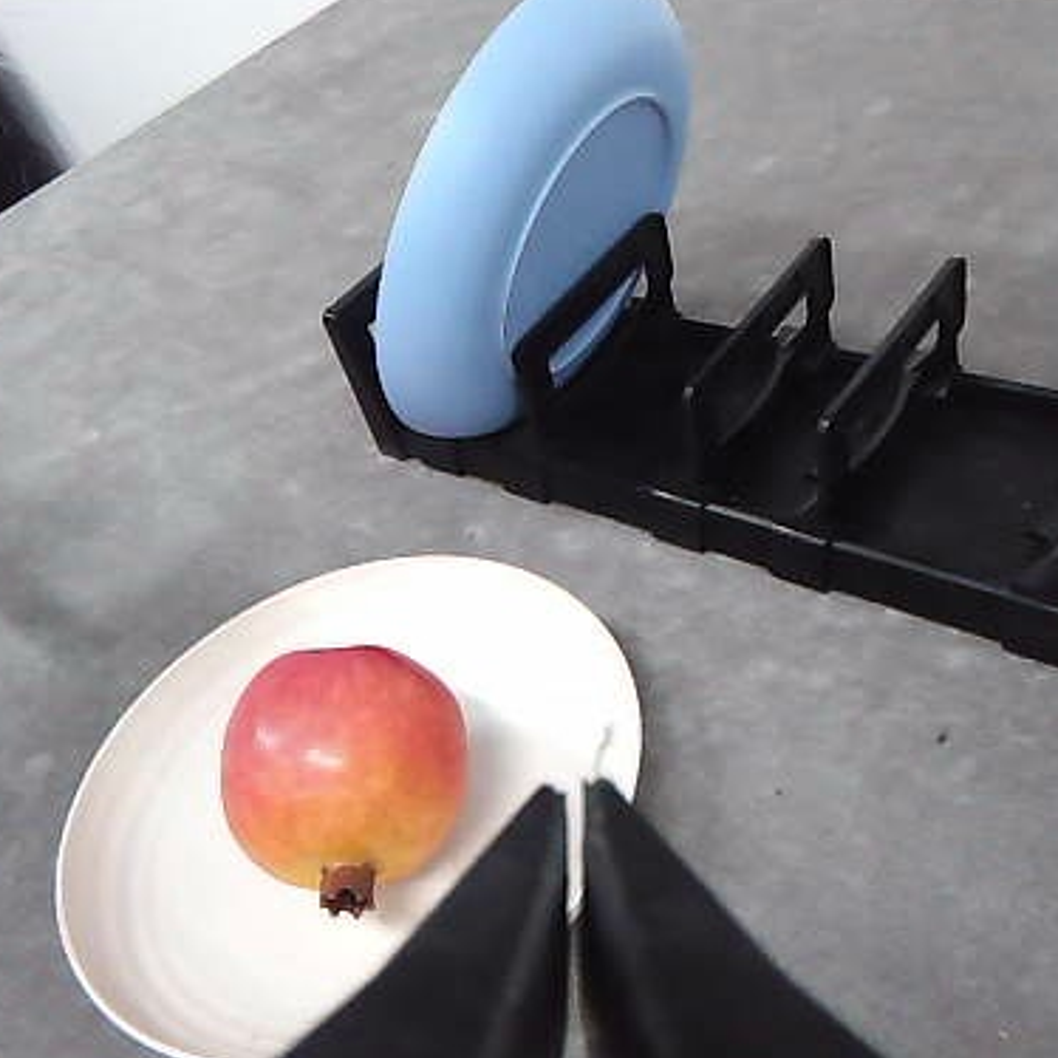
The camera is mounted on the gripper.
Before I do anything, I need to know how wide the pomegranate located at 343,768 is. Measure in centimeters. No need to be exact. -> 8 centimeters.
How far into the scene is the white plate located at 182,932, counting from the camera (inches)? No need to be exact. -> 16 inches.
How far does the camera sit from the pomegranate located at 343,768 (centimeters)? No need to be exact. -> 38 centimeters.
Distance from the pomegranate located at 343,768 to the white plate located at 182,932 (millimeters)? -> 91 millimeters.
